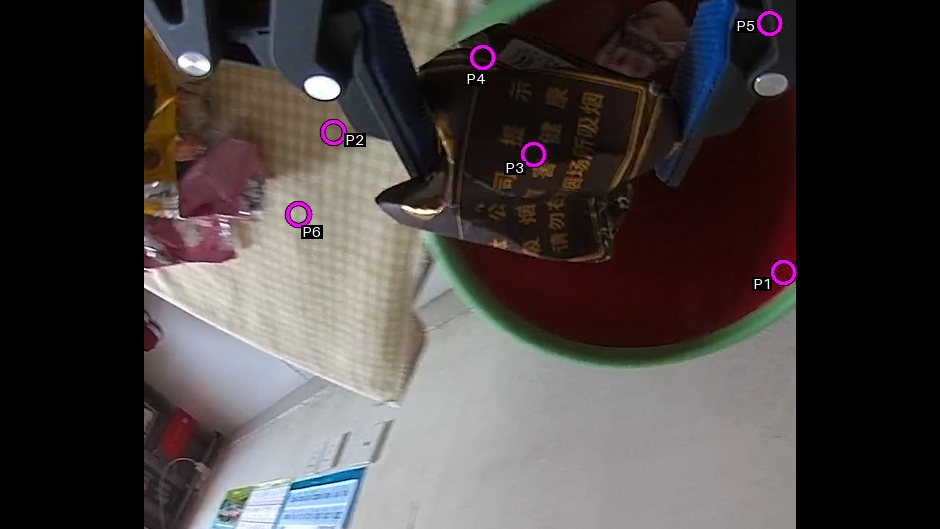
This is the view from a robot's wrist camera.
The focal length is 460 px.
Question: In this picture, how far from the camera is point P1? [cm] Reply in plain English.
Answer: The z-distance from the camera to point P1 is 23.9 cm.

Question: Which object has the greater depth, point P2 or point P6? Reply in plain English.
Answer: Of point P2 and point P6, the more distant from the viewpoint is point P6.

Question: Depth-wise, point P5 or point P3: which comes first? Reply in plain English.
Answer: For point P5 versus point P3, closer to the camera is point P5.

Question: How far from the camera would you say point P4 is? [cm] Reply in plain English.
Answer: From the viewpoint of this photo, point P4 is 9.9 cm away.

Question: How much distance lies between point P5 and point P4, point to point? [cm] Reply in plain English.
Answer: Taking depth into account, point P5 and point P4 are 6.3 cm apart.

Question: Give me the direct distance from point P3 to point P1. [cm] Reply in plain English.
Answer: As the crow flies, point P3 to point P1 is 23.0 cm.

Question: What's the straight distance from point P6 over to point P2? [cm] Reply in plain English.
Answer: From point P6 to point P2 it is 7.9 cm.

